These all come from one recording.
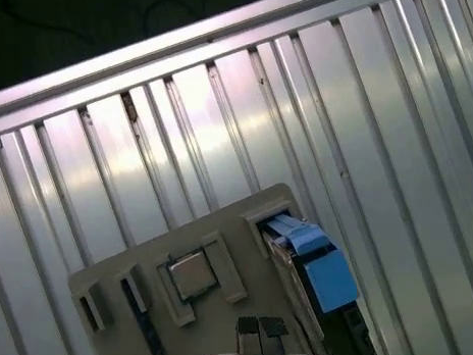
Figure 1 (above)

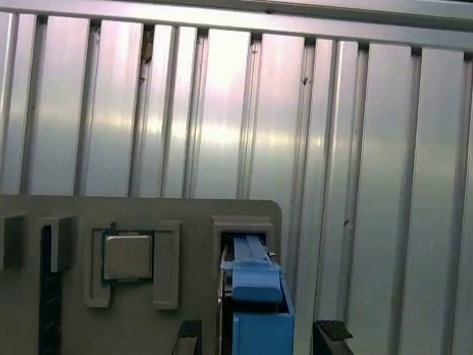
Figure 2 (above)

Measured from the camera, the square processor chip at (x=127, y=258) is 27.7 cm away.
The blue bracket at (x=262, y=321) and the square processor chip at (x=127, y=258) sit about 16.4 cm from each other.
